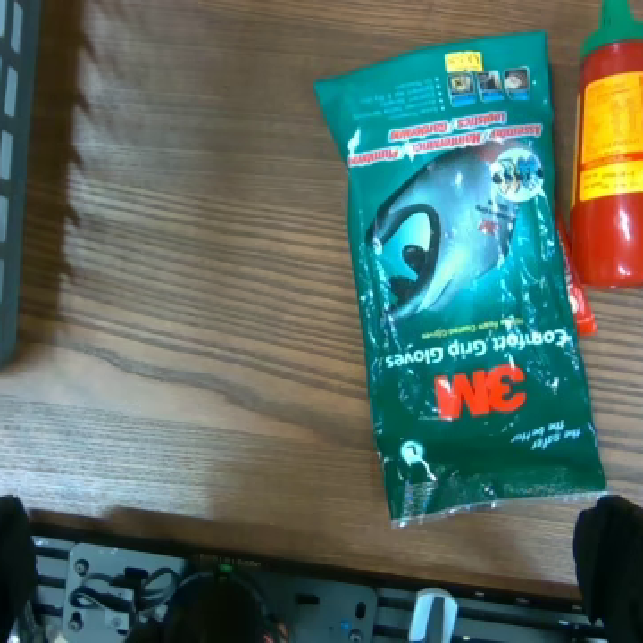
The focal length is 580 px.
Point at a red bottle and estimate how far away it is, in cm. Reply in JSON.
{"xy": [627, 211], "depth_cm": 32.3}
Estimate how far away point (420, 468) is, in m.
0.376
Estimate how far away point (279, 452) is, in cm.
39.0
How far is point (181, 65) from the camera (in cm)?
37.5
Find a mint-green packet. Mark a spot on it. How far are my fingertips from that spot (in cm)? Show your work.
Where the fingertips would meet: at (309, 527), depth ≈ 9.5 cm
Mint-green packet: at (438, 115), depth ≈ 34.0 cm
Forward = object depth - fingertip depth = 34.0 - 9.5 = 24.5 cm
Right of the fingertips ≈ 7.4 cm
Down from the fingertips ≈ -15.5 cm
Straight-line distance = sqrt(forward^2 + right^2 + down^2) = sqrt(24.5^2 + 7.4^2 + (-15.5)^2) = 29.9 cm
